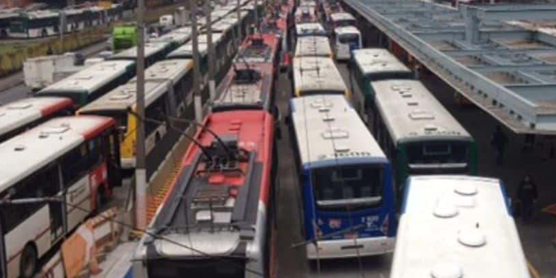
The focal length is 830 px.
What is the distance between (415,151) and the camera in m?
16.1

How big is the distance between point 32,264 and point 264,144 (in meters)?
4.57

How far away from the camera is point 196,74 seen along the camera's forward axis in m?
25.3

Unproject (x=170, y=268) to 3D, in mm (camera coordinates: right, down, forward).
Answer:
(-1264, 1523, 9780)

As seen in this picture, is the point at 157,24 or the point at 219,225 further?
the point at 157,24

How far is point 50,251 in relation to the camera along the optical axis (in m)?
15.9

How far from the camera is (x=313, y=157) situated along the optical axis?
14.5 metres

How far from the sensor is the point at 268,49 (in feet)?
108

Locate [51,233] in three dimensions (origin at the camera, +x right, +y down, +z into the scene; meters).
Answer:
(-4.22, 1.76, 15.53)

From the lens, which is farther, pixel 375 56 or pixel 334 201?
pixel 375 56

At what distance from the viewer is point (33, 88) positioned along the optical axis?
37.8 m

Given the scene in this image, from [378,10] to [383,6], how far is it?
443 centimetres

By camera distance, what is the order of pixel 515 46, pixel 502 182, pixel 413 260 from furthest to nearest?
1. pixel 515 46
2. pixel 502 182
3. pixel 413 260

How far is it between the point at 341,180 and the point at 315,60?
15226mm

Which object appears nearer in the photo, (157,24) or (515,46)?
(515,46)

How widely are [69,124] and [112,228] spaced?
2.98m

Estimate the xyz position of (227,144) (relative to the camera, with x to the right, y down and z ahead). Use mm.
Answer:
(-800, 82, 13261)

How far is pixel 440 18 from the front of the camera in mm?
37842

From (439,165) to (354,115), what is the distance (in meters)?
2.71

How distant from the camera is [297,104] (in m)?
20.0

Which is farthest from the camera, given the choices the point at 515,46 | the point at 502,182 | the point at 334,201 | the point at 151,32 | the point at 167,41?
the point at 151,32

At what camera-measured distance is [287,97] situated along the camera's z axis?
35.4 meters

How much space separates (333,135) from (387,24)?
19535mm
